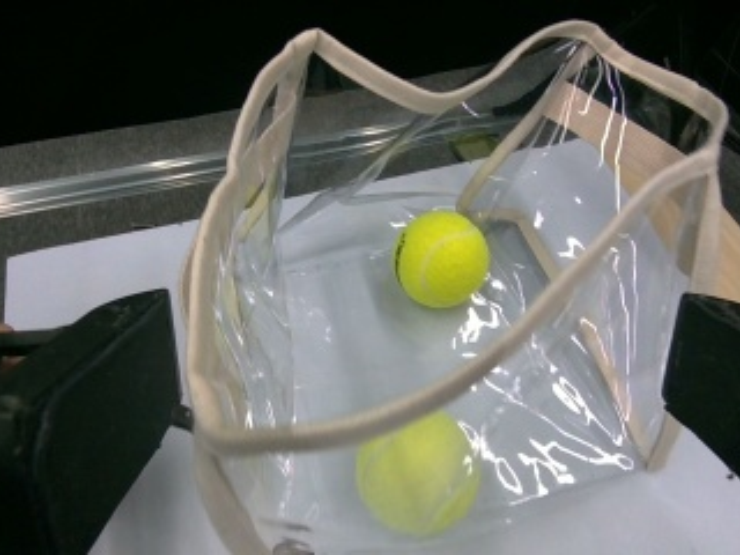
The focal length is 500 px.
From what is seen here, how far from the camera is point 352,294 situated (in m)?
0.38

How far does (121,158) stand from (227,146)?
26.3cm

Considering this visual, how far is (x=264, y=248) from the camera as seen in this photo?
14.15 inches

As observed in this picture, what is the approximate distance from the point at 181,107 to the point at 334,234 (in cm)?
107.1

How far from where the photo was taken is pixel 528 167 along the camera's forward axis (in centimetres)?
44.7

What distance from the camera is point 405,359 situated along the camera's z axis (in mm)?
351

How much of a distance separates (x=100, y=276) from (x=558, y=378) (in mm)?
338

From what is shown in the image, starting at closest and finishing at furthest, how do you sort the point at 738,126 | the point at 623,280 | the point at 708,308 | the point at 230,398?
the point at 708,308 → the point at 230,398 → the point at 623,280 → the point at 738,126

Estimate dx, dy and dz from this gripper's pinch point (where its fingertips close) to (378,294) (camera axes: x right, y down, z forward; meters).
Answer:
(-0.004, 0.007, 0.265)

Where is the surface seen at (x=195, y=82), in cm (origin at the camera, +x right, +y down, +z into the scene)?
(-42.5, -47.7, 122.8)

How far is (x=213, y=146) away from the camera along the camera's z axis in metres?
1.29

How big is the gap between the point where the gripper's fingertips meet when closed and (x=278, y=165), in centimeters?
17.4

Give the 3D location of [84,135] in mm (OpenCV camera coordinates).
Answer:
(-734, -366, 1298)

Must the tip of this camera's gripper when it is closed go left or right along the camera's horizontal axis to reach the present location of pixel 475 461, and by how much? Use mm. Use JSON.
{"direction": "right", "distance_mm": 55}

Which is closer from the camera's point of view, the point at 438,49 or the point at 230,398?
the point at 230,398

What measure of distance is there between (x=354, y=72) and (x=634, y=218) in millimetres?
132

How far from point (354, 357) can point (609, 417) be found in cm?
17.6

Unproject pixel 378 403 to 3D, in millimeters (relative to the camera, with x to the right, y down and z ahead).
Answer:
(6, 84, 335)

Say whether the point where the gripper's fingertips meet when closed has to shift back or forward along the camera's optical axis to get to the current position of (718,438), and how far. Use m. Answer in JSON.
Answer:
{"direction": "back", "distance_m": 0.033}

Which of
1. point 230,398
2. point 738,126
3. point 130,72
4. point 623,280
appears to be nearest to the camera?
point 230,398

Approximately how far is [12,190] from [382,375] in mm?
1217

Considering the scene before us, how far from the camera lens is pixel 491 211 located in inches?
15.98

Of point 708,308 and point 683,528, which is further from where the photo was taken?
point 683,528

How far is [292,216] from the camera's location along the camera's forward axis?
16.04 inches

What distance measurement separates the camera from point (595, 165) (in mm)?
449

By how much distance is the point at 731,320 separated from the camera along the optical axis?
0.08 m
